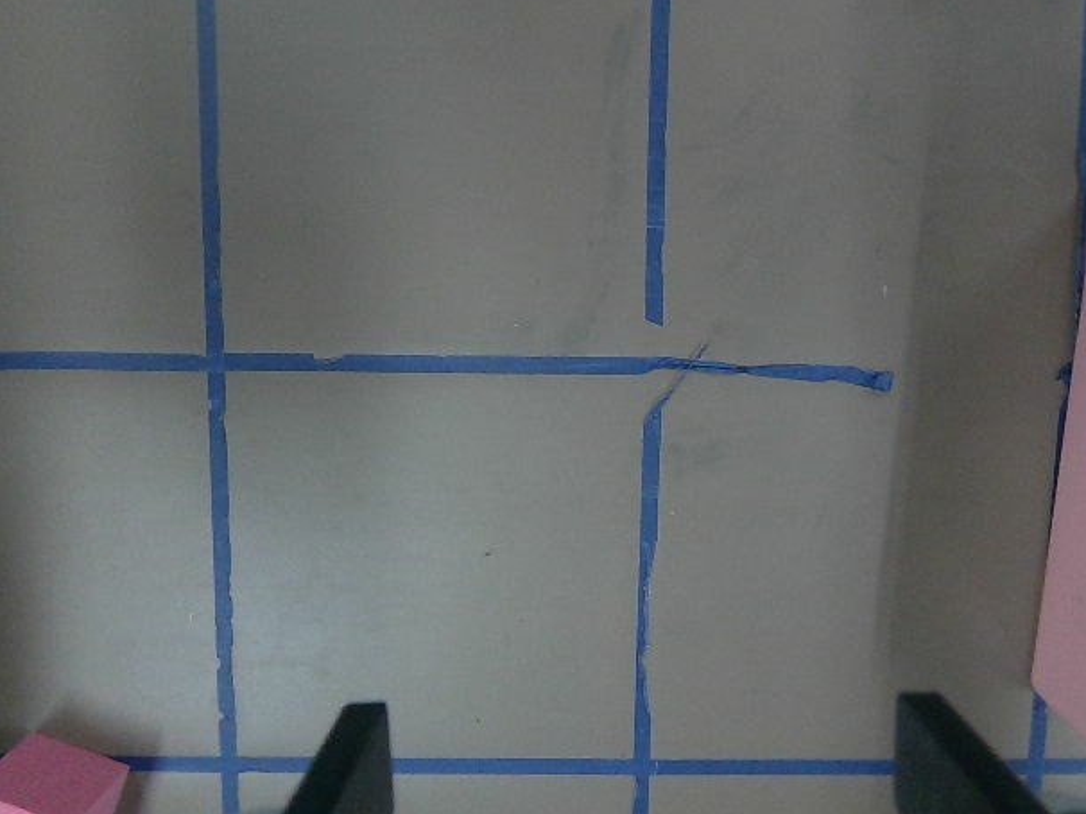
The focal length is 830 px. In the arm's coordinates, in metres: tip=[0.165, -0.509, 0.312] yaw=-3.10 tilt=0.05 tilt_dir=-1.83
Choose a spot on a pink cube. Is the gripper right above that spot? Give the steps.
Pink cube: pixel (60, 791)
Going straight down, the gripper lands at: (593, 489)
Gap right in the picture: about -0.293 m
Gap up in the picture: about -0.152 m
Picture right, in the arm's axes = (cos(yaw), sin(yaw)) = (cos(-3.10), sin(-3.10)) = (-0.999, -0.042)
Picture up, in the arm's axes = (-sin(yaw), cos(yaw)) = (0.042, -0.999)
Move = gap right * picture right + gap up * picture up = -0.293 * (-0.999, -0.042) + (-0.152) * (0.042, -0.999) = (0.286, 0.164) m
Target = tip + move = (0.165, -0.509) + (0.286, 0.164) = (0.451, -0.345) m
Distance to move = sqrt(0.286^2 + 0.164^2) = 0.330 m
Lined up (within 0.02 m)? 0.330 >= 0.02, so no
